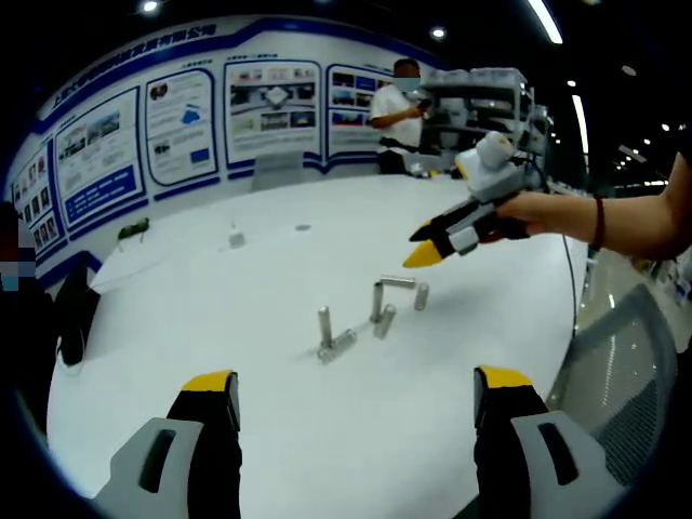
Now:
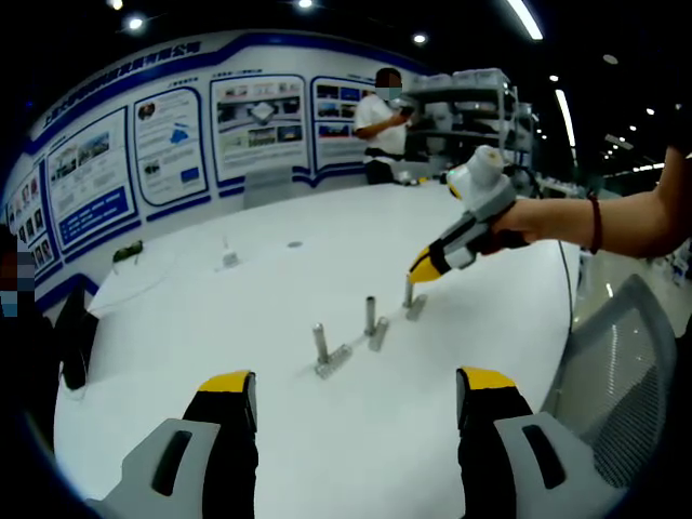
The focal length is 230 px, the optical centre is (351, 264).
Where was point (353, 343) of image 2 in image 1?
[357, 328]
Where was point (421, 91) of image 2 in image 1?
[437, 85]
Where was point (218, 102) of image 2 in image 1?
[232, 85]
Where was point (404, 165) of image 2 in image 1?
[417, 158]
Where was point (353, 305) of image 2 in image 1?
[358, 289]
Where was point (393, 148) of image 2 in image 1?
[407, 140]
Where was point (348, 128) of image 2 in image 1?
[362, 117]
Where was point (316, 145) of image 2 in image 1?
[328, 132]
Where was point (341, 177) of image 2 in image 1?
[352, 166]
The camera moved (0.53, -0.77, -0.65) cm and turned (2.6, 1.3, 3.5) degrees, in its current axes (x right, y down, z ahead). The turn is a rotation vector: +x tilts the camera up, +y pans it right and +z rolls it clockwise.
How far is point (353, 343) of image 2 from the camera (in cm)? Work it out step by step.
In image 1: (357, 328)
Lens distortion: small
With the camera's turn undone = (357, 328) rotated by (-2.6, -1.3, -3.5) degrees = (356, 339)
Parallax in y = 339 - 343 = -4 px, too small to triangulate
Depth ≈ 28.8 cm
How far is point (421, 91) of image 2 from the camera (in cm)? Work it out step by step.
In image 1: (437, 85)
Lens distortion: too large to triangulate
Depth ≈ 212.6 cm
